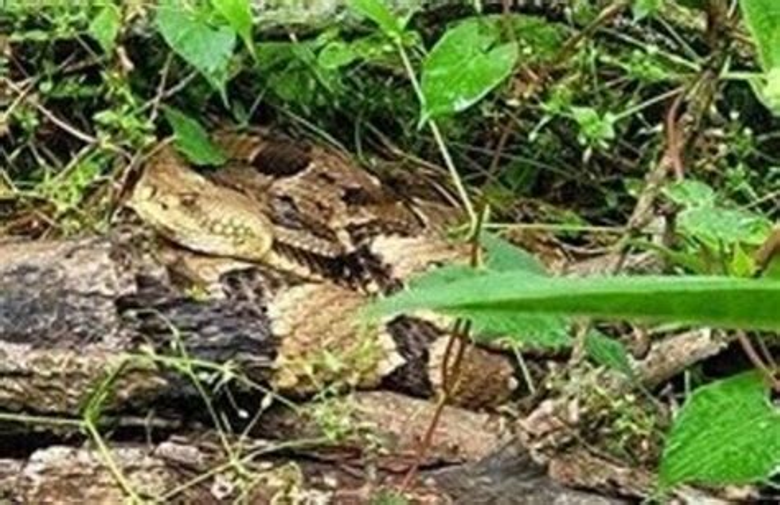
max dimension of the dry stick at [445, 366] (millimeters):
127
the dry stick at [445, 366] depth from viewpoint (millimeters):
973
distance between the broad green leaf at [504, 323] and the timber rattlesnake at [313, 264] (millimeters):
237
